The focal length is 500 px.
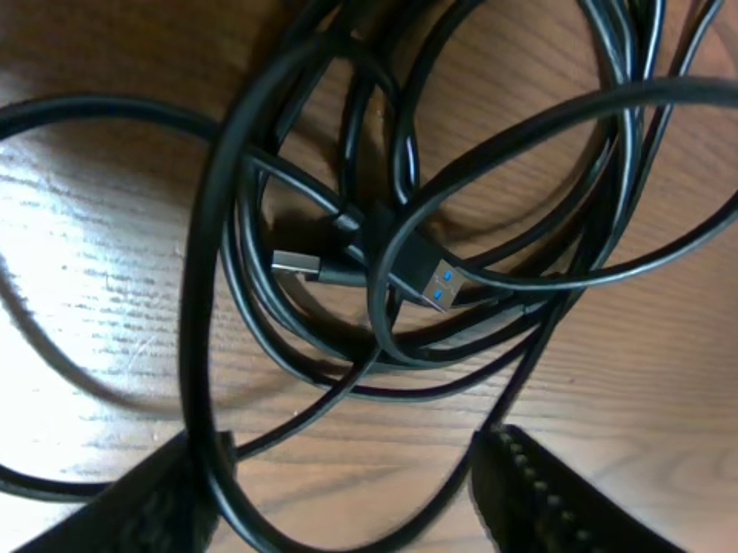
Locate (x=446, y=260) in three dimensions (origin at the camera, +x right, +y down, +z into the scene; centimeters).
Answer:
(2.1, -0.4, 13.7)

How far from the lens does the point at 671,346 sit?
10.47 inches

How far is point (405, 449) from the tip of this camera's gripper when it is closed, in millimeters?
117

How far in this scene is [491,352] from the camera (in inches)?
7.74

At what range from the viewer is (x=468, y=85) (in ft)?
0.44

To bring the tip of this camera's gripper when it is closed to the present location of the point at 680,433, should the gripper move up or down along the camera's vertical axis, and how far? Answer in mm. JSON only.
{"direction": "down", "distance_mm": 71}

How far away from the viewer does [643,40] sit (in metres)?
0.15

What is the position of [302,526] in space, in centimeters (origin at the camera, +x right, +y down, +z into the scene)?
(-2.7, 10.1, 20.0)

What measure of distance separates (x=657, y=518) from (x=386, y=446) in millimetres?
336

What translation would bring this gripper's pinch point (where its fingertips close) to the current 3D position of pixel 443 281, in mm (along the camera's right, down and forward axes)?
(24, -32, 44)

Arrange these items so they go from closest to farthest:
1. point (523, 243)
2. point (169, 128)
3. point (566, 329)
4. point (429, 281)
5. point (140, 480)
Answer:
point (140, 480) < point (169, 128) < point (429, 281) < point (523, 243) < point (566, 329)

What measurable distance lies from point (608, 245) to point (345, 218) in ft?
0.34

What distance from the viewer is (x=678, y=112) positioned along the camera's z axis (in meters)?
0.18

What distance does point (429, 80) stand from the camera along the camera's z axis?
0.423 feet

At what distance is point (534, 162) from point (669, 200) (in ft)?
0.26

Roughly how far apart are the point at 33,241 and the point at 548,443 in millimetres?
243

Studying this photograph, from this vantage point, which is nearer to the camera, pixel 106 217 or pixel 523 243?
pixel 106 217

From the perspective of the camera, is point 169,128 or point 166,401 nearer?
point 169,128

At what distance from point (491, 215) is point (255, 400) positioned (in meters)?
0.10

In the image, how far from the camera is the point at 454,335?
174 mm

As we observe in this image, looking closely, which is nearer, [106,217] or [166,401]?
[106,217]

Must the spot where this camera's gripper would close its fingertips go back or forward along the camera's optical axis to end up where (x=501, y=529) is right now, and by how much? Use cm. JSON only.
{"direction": "back", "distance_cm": 2.3}

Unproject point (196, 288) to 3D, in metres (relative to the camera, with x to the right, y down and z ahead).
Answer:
(-0.028, 0.002, 0.080)

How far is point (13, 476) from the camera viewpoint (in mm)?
122

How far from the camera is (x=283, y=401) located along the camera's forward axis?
162 millimetres

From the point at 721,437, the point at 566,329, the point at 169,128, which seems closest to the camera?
the point at 169,128

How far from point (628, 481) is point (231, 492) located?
0.34 m
